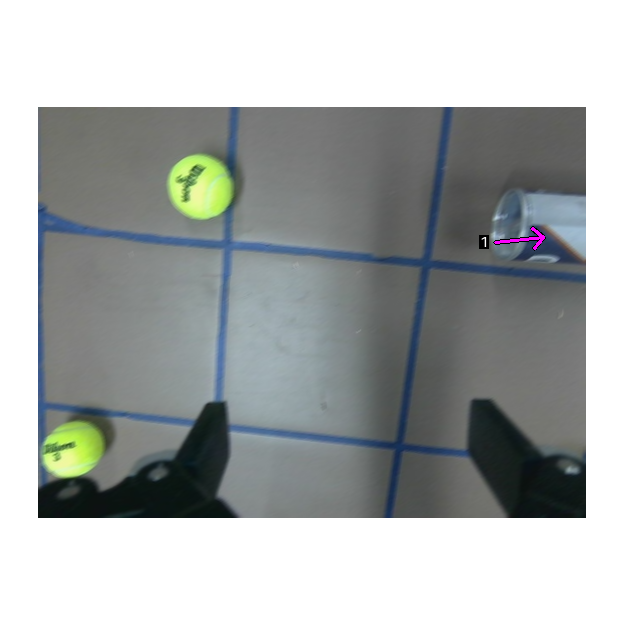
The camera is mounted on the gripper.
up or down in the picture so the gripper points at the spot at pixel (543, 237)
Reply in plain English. It has to go up to point at the spot at pixel (543, 237).
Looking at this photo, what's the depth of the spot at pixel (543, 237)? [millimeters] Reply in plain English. 392 millimetres, roughly.
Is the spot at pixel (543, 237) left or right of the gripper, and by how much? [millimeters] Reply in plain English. It's 203 millimetres to the right.
